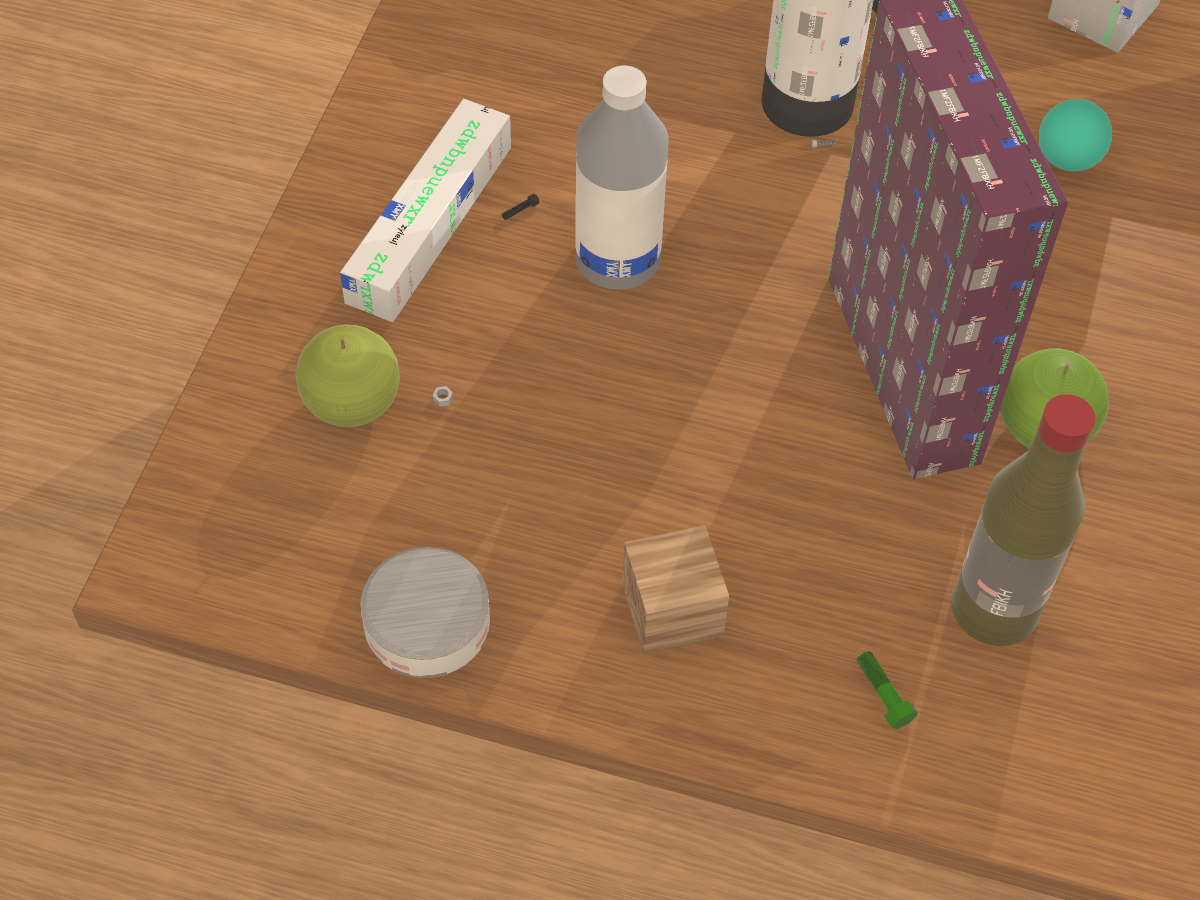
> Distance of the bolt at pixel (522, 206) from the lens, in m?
Looks like 1.50 meters.
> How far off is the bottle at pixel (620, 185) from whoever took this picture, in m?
It's roughly 1.36 meters from the lens.
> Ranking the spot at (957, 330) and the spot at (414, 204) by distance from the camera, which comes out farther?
the spot at (414, 204)
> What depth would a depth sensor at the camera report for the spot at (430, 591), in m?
I'd say 1.27 meters.
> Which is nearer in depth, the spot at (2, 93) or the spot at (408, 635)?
The spot at (408, 635) sits closer.
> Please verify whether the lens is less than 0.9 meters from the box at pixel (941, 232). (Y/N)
N
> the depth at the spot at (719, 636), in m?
Roughly 1.30 meters from the viewpoint.
